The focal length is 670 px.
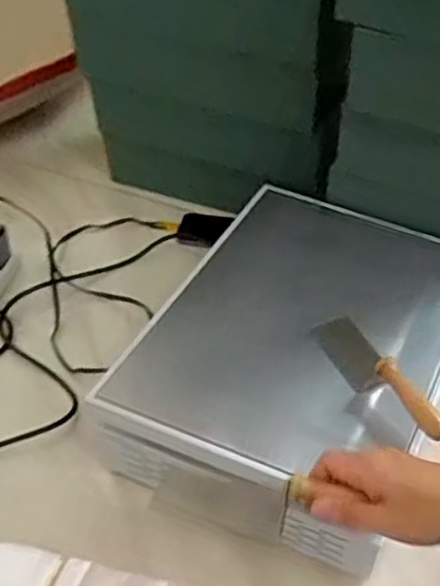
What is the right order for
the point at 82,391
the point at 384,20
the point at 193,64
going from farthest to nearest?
the point at 193,64, the point at 82,391, the point at 384,20

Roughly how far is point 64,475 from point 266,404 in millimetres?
248

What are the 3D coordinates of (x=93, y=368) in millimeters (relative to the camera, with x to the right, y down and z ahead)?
(-152, 98, 855)

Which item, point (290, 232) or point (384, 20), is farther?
point (290, 232)

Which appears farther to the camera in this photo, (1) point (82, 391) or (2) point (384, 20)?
(1) point (82, 391)

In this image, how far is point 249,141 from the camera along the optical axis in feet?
3.280

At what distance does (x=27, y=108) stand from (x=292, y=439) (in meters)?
0.719

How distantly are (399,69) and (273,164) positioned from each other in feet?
0.983

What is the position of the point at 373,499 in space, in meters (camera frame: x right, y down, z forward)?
(0.102, 0.138, 0.422)

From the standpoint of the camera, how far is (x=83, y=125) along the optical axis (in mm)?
1125

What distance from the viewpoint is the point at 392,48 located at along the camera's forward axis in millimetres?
738

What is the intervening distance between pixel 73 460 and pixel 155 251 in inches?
14.84

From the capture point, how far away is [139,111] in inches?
40.38

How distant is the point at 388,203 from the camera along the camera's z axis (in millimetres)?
842

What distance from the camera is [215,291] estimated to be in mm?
805

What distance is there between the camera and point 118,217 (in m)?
1.091

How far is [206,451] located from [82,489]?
19.1 cm

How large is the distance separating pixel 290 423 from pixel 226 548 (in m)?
0.152

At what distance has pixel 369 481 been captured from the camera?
425mm

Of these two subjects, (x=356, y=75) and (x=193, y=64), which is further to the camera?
(x=193, y=64)

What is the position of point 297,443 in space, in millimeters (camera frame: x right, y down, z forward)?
(78, 150, 644)

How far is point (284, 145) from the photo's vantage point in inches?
38.89

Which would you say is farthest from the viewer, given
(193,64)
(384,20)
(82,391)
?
(193,64)
